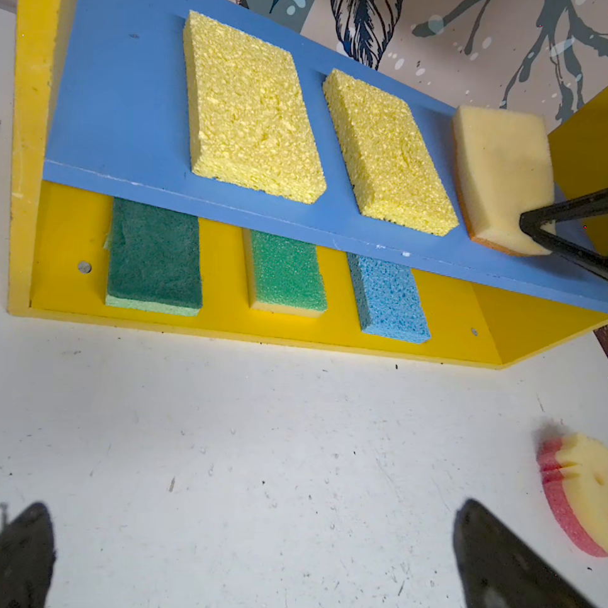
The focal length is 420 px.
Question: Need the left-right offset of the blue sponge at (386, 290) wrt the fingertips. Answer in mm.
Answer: 137 mm right

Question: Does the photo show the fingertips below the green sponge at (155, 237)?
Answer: yes

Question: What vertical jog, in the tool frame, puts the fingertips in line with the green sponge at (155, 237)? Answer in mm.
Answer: 35 mm down

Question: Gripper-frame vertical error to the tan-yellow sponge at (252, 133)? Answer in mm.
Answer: 49 mm up

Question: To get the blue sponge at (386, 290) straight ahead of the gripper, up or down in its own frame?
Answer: down

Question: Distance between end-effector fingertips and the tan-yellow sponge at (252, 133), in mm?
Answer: around 186 mm

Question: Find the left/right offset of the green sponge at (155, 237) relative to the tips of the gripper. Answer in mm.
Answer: 74 mm left

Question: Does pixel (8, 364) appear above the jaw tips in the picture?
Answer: yes

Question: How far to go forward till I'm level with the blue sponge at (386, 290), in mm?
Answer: around 317 mm

